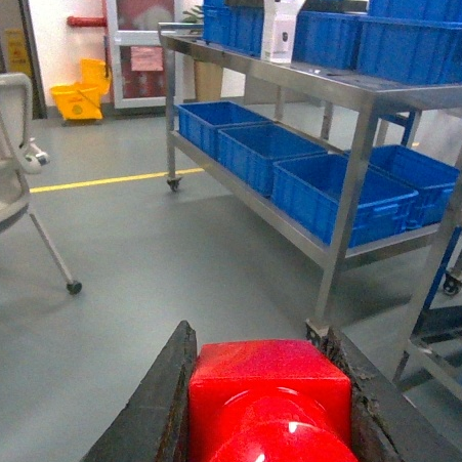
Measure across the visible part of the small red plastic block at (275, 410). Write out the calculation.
Real size ≈ 2.9 cm
Edges: (190, 410), (349, 410)
Size in pixels = 349 - 190 = 159 px
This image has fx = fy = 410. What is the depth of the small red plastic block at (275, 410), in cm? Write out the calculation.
Distance = focal length * real size / size in pixels = 410 * 2.9 / 159 = 7.5 cm
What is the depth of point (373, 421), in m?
0.069
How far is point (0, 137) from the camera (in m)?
1.199
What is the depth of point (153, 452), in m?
0.062
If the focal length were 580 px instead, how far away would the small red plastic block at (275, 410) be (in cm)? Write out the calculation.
Distance = focal length * real size / size in pixels = 580 * 2.9 / 159 = 10.6 cm
